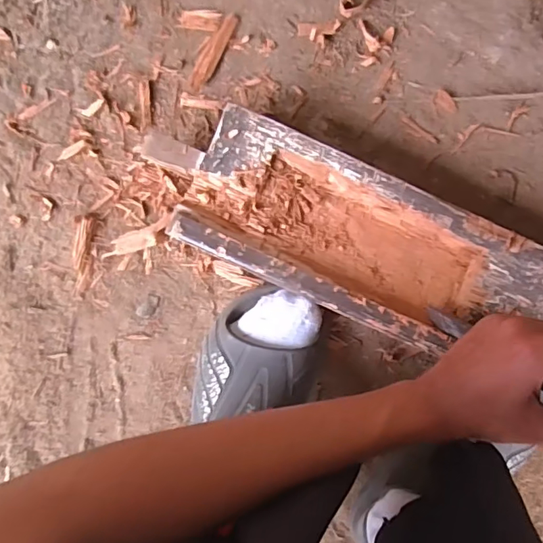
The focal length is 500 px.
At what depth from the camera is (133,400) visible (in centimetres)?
57.4

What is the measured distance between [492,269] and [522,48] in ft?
0.735

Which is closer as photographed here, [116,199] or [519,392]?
[519,392]

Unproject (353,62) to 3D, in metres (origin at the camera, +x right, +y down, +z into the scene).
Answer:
(0.084, -0.205, 0.497)

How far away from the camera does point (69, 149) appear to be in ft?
1.825

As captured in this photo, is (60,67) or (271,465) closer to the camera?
(271,465)

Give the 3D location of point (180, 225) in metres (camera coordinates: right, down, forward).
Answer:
(-0.077, -0.041, 0.482)

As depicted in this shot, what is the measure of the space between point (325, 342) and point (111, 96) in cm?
32.3

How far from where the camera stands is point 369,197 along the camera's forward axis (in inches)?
18.22

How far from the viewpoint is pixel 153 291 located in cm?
56.0

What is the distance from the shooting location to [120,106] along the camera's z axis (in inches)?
21.36

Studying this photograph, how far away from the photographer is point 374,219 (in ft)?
1.561

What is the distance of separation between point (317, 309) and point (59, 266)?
0.273 metres

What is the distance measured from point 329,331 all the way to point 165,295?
0.177m

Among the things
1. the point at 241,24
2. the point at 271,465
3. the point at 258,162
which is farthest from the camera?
the point at 241,24

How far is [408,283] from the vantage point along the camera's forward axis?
47.4 centimetres

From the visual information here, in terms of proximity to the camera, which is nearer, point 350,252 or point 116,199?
point 350,252

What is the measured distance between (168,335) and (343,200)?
237mm

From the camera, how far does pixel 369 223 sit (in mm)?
477

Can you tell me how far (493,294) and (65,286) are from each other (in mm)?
434

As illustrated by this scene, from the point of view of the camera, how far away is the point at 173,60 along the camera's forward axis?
532 mm

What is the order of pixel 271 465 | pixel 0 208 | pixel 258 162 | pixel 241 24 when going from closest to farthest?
pixel 271 465, pixel 258 162, pixel 241 24, pixel 0 208

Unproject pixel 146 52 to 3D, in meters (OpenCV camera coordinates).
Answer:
(-0.115, -0.213, 0.533)
